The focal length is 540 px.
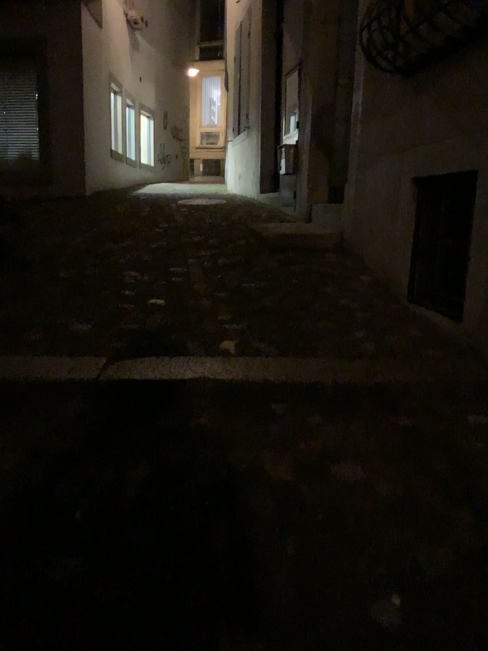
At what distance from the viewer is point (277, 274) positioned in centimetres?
372

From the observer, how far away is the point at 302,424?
2045 millimetres

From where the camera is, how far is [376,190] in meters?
3.71

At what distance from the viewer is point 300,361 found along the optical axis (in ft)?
7.75

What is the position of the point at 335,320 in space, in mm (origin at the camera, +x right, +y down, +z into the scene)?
(505, 11, 2938)

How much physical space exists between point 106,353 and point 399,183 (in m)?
2.10

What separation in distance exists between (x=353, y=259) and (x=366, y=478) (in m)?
2.63

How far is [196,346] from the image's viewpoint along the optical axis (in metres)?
2.52

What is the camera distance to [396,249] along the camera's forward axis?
11.2 ft

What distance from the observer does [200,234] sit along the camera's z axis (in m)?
4.85

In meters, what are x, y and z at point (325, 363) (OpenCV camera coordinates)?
(0.36, 0.20, 2.37)

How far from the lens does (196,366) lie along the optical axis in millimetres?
2264

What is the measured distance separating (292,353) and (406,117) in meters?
1.72

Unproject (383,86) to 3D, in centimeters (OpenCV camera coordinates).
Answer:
(93, -153, 355)

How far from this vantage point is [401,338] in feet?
8.98
